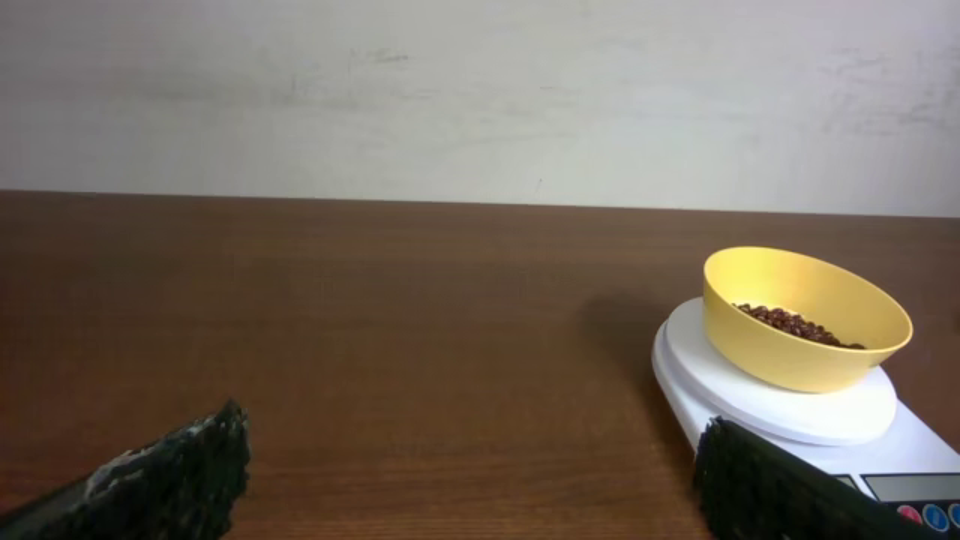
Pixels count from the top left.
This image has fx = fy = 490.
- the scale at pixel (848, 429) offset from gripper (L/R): Right by 21.7 centimeters.
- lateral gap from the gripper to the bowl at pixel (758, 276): Right by 21.0 centimeters.
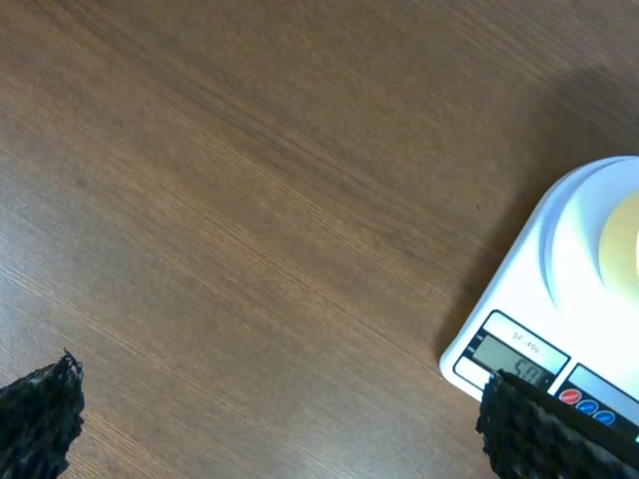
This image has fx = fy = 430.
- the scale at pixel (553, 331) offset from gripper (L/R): Right by 18.9 centimeters.
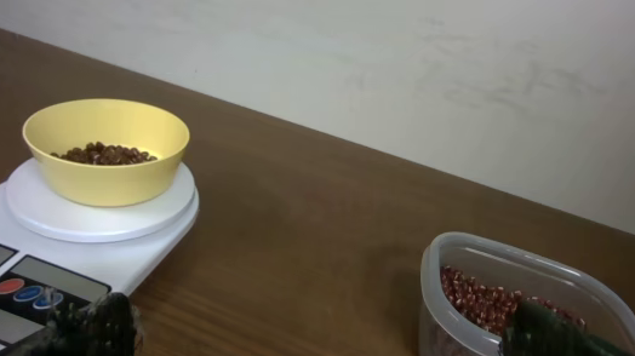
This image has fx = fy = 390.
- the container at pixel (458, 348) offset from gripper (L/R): Right by 8.7 centimeters.
